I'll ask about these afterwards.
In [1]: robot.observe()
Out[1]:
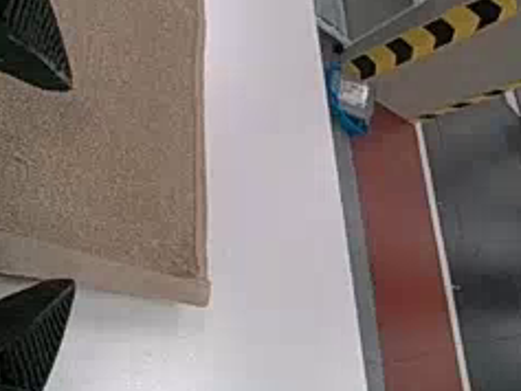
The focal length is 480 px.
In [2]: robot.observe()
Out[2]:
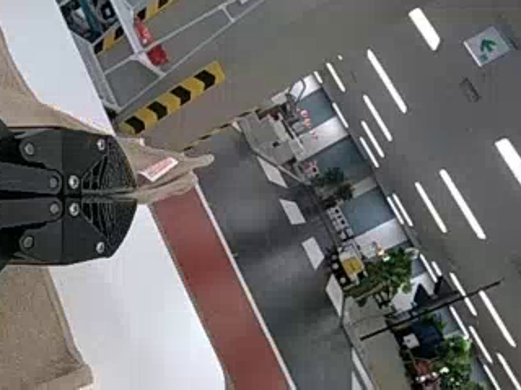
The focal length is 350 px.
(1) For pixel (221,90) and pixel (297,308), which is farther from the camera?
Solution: pixel (297,308)
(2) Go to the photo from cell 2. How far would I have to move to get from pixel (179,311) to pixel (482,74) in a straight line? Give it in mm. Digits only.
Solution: 3743
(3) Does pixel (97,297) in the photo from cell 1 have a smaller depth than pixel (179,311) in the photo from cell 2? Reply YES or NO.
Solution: YES.
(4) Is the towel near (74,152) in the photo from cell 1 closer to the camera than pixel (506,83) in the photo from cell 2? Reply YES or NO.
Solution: YES.
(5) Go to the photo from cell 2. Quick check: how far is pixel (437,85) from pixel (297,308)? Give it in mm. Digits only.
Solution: 3250
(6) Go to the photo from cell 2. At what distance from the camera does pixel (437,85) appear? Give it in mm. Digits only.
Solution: 4379
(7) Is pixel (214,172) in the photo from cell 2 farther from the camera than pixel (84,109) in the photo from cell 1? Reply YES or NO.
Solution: YES.
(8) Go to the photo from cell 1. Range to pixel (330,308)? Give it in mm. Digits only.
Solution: 403
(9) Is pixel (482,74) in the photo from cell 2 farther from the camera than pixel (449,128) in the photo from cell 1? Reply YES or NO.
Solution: NO.
